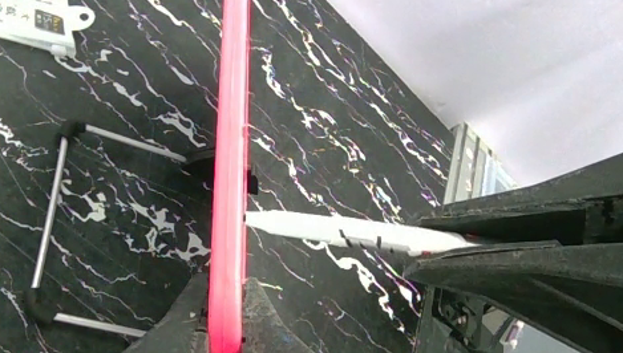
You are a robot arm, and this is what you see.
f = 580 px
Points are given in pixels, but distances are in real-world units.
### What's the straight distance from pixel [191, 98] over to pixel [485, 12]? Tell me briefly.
Pixel [191, 98] and pixel [485, 12] are 467 millimeters apart.

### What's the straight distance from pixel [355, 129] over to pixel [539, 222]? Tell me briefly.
Pixel [355, 129] and pixel [539, 222] are 506 millimeters apart.

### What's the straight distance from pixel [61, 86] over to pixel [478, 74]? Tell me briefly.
Pixel [61, 86] and pixel [478, 74] are 617 millimeters apart.

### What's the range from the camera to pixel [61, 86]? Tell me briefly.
Along the camera's viewing axis, pixel [61, 86] is 426 millimeters out.

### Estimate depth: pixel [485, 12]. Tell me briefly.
The z-distance from the camera to pixel [485, 12] is 813 millimeters.

